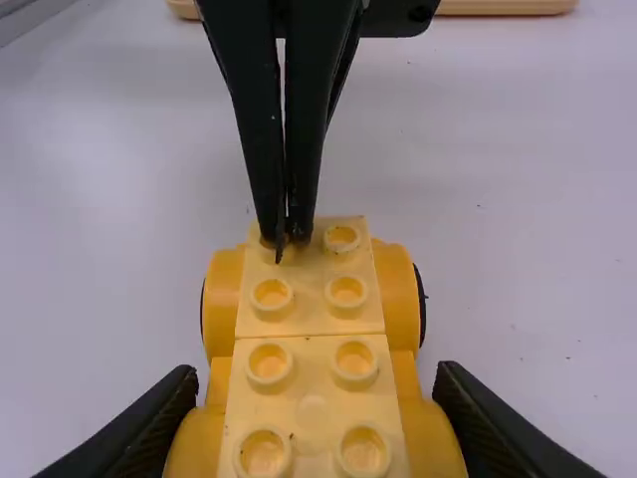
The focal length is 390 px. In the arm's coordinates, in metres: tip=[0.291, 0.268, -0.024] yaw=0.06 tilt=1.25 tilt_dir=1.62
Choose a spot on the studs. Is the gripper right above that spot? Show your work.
Studs: at (346, 292)
Going straight down, the gripper lands at: (322, 386)
Offset right in the image ≈ 0.006 m
Offset up in the image ≈ 0.013 m
Image right, in the arm's axes = (cos(yaw), sin(yaw)) = (cos(0.06), sin(0.06)) = (0.998, 0.060)
Image up, in the arm's axes = (-sin(yaw), cos(yaw)) = (-0.060, 0.998)
Move = offset right · image right + offset up · image up = 0.006 · (0.998, 0.060) + 0.013 · (-0.060, 0.998) = (0.005, 0.013) m
New position = tip + move = (0.291, 0.268) + (0.005, 0.013) = (0.296, 0.281) m
Length of the move = √(0.005² + 0.013²) = 0.014 m
Lined up (within 0.02 m)? 0.014 < 0.02, so yes
